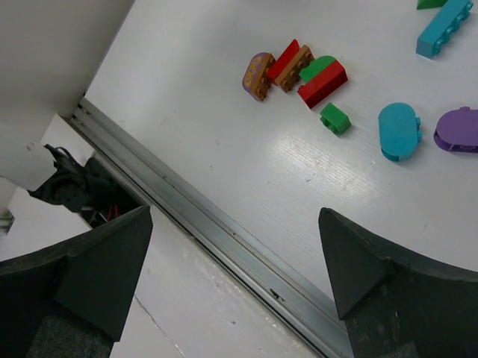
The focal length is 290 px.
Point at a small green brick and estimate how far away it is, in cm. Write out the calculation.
Pixel: (334, 118)
Endpoints: (323, 108), (345, 130)
Size in pixels = √((345 - 323)² + (130 - 108)²) = 31 px
Real size ≈ 3.9 cm
Depth = focal length · real size / size in pixels = 290 · 3.9 / 31 = 36.5 cm
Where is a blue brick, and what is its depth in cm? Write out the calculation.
Pixel: (455, 11)
Endpoints: (433, 18), (451, 33)
Size in pixels = √((451 - 433)² + (33 - 18)²) = 23 px
Real size ≈ 2.6 cm
Depth = focal length · real size / size in pixels = 290 · 2.6 / 23 = 32.8 cm
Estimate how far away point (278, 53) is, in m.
0.45
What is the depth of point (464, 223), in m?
0.31
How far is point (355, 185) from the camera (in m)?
0.37
